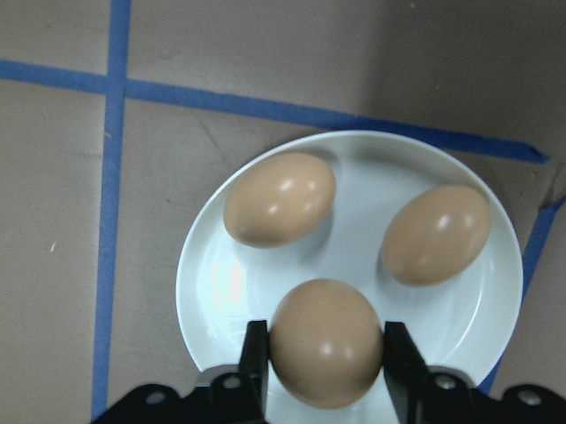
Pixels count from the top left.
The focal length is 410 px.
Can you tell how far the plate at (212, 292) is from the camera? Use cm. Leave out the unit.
23.1
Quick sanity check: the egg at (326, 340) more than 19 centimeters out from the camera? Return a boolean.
false
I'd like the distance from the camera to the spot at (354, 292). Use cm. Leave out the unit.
15.1
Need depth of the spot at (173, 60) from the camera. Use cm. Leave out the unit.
20.6
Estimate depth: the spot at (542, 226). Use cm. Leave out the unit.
22.5
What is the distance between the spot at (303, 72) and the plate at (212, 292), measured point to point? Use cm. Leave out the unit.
12.8
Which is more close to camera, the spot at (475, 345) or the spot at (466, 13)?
spot at (466, 13)
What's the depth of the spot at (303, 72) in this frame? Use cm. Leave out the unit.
20.6
